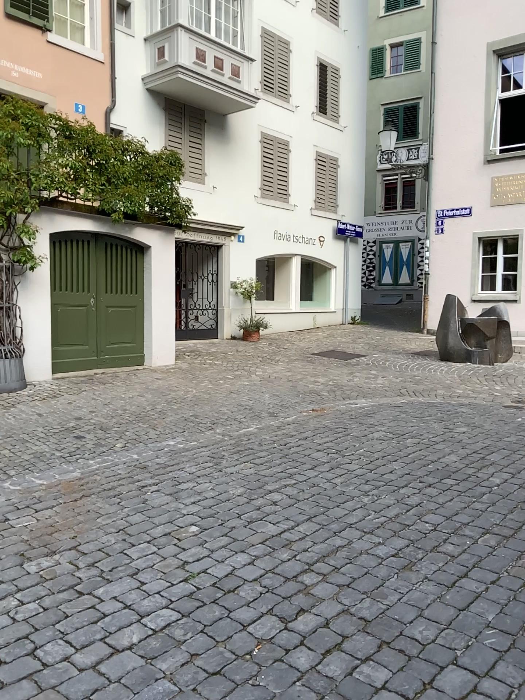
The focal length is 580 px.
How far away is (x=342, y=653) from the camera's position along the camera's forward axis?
2248 millimetres

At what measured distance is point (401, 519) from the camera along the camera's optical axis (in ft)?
11.6

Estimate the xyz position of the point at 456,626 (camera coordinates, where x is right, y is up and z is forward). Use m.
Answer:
(0.81, -1.16, 2.43)

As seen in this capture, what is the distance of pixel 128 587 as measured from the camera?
2723 millimetres

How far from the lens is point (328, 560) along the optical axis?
3.01 meters

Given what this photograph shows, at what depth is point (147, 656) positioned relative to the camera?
2.23 metres

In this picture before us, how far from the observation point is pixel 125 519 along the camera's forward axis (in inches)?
138

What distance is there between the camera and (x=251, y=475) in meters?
4.34

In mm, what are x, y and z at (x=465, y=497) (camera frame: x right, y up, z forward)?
(1347, -1002, 3893)

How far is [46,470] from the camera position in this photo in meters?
4.44

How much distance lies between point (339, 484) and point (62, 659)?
7.74 ft

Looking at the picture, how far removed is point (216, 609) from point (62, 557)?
3.17 ft

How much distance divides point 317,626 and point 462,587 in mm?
781

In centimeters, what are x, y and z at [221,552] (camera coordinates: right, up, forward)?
(-22, -109, 309)

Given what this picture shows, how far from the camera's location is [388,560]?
301 centimetres
